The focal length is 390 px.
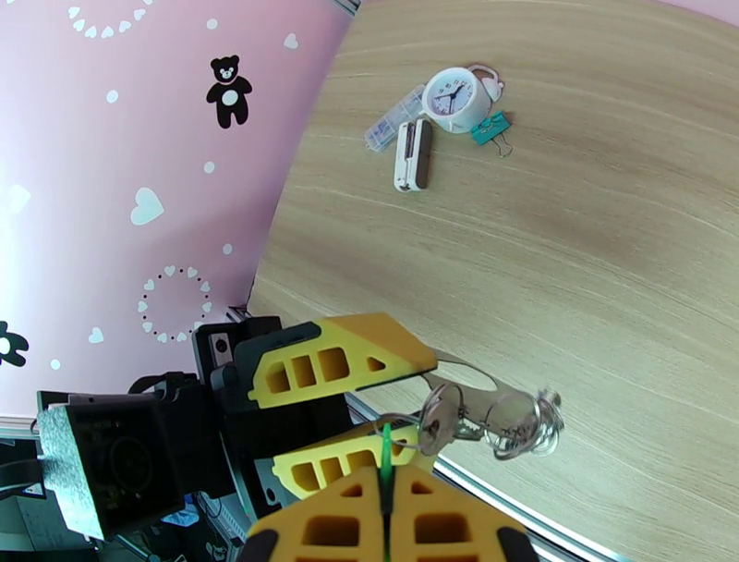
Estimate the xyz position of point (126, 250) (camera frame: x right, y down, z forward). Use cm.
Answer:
(-47.4, -7.4, 59.2)

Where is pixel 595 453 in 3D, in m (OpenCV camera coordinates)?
(0.232, 0.177, 0.346)

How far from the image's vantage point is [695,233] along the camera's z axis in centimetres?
30.1

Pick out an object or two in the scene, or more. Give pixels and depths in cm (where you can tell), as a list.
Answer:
- white-and-brown strip (412, 155): 50.9 cm
- teal clip (490, 129): 44.8 cm
- little metal rings (529, 427)
- keyring (466, 369)

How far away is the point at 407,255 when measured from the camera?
0.53 m

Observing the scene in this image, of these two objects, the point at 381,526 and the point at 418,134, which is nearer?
the point at 381,526

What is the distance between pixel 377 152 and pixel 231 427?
1.685ft

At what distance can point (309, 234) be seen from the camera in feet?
2.14

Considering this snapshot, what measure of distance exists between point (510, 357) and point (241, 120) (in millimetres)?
638

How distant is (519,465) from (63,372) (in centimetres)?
81.3

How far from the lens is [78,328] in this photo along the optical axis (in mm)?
555

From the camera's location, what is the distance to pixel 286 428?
6.35 inches

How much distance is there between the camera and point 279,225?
0.71m

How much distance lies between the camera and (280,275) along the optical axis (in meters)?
0.69

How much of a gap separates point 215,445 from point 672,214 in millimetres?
452

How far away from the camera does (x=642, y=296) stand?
0.34 metres

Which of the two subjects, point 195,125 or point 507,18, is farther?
point 195,125
